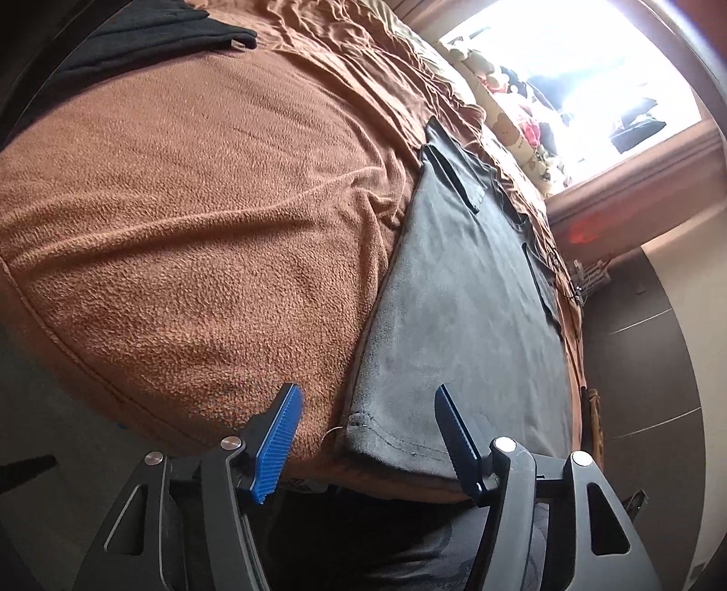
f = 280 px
Question: Estimate the camera's range to the point at <438, 491>.
[A] 15 cm
[B] 11 cm
Answer: A

Question: Calculate the distance from the grey T-shirt at <459, 291> to the brown fleece blanket at <191, 237>.
[A] 22 cm
[B] 48 cm
Answer: A

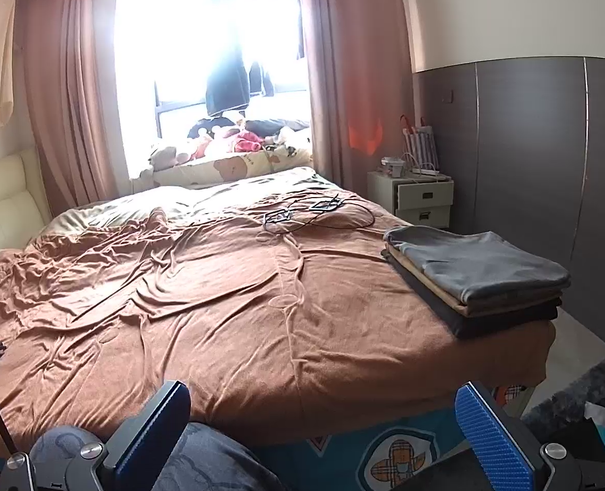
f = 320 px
Question: Estimate the camera's range to the point at <604, 322>.
[A] 40 cm
[B] 85 cm
Answer: B

Question: Calculate the distance from the point at <604, 322> to the point at <284, 368>.
[A] 77 cm
[B] 131 cm
[C] 45 cm
Answer: B

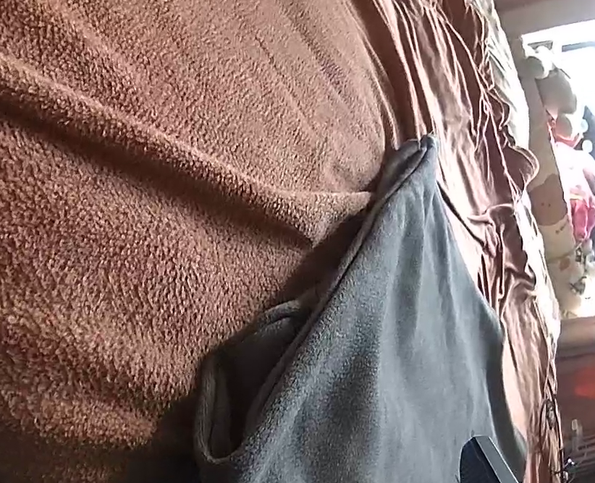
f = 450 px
Question: Estimate the camera's range to the point at <124, 233>.
[A] 15 cm
[B] 6 cm
[C] 9 cm
[D] 24 cm
Answer: C

Question: Calculate the distance from the point at <376, 27> to the point at <348, 45>.
[A] 21 cm
[B] 32 cm
[C] 14 cm
[D] 10 cm
Answer: D

